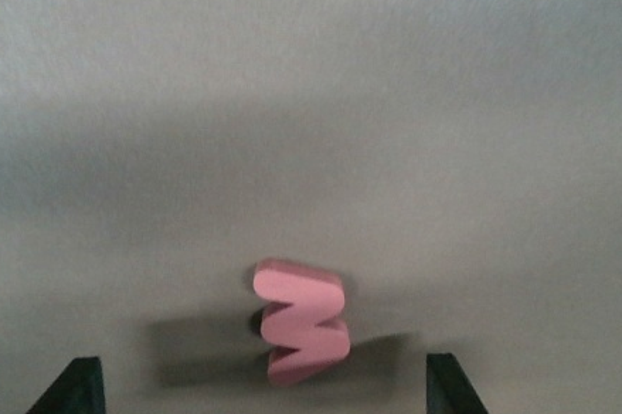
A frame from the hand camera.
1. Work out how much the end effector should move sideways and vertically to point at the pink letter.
0.010 m to the right and 0.017 m up, roughly.
